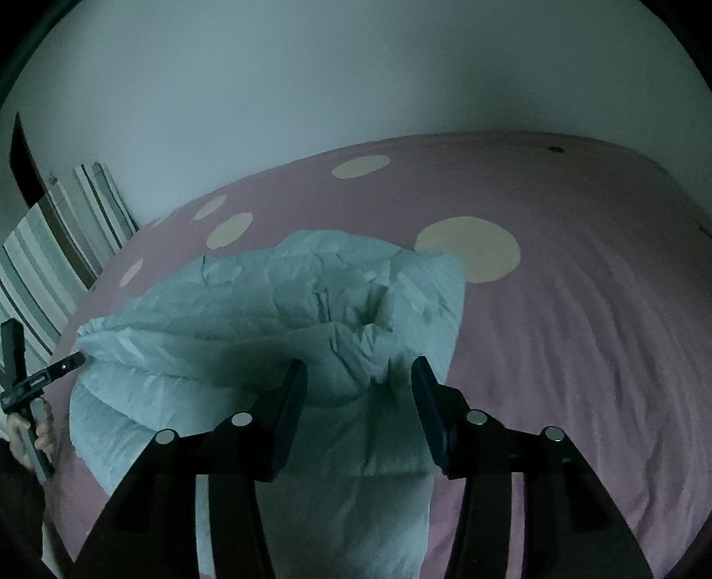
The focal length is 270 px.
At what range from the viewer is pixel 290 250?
30.1 centimetres

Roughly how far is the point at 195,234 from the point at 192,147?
0.355 meters

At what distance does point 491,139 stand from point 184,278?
60.3cm

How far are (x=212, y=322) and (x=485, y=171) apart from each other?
422 millimetres

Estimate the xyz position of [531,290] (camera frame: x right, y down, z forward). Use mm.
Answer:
(150, -11, 209)

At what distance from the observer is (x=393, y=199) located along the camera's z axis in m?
0.363

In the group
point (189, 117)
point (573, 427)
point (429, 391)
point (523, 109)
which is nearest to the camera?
point (429, 391)

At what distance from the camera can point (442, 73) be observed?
0.420 meters

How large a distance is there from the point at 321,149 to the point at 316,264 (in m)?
0.471

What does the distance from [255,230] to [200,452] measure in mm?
413

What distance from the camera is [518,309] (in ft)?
0.659

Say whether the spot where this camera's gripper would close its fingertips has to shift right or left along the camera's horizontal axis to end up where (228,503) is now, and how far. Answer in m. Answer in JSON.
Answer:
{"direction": "left", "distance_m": 0.030}

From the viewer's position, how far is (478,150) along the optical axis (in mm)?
421

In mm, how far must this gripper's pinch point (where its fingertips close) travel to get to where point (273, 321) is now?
125

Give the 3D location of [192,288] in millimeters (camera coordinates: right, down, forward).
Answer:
(-206, -17, 296)

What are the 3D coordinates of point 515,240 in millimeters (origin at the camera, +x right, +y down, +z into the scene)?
(163, -65, 252)

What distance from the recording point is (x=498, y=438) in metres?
0.062

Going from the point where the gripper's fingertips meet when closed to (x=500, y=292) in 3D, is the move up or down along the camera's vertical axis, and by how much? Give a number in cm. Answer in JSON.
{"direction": "up", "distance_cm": 4.5}

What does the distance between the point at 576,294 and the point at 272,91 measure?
70.9 cm

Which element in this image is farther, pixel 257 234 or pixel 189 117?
pixel 189 117

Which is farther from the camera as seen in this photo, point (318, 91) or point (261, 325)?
point (318, 91)

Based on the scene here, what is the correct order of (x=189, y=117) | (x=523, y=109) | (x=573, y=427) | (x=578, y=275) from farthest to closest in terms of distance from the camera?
(x=189, y=117) → (x=523, y=109) → (x=578, y=275) → (x=573, y=427)

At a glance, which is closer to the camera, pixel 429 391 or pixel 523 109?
pixel 429 391

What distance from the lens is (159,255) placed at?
52.1 centimetres

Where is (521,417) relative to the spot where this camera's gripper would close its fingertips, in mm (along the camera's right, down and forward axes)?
(104, 39, 17)

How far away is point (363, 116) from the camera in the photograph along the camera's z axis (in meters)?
0.530

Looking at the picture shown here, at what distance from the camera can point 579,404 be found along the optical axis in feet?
0.444
